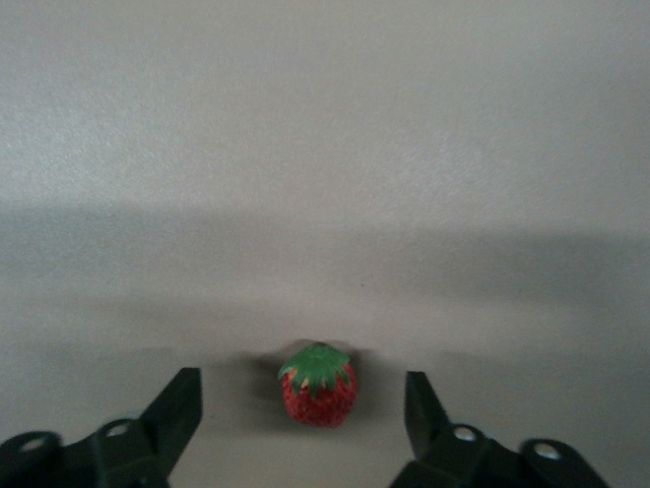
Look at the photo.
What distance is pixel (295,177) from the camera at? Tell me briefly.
16.5 centimeters or so.
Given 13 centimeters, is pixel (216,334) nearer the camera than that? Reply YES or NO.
NO
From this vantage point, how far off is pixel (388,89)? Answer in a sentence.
I'd estimate 16.3 centimeters.
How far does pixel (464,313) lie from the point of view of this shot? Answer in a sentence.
I'd say 17.3 centimeters.
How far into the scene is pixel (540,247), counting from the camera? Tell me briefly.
17.2 centimeters or so.
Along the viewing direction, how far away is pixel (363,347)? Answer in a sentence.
I'd estimate 17.2 centimeters.
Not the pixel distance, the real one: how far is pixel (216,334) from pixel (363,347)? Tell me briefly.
About 6.4 centimeters, straight-line.
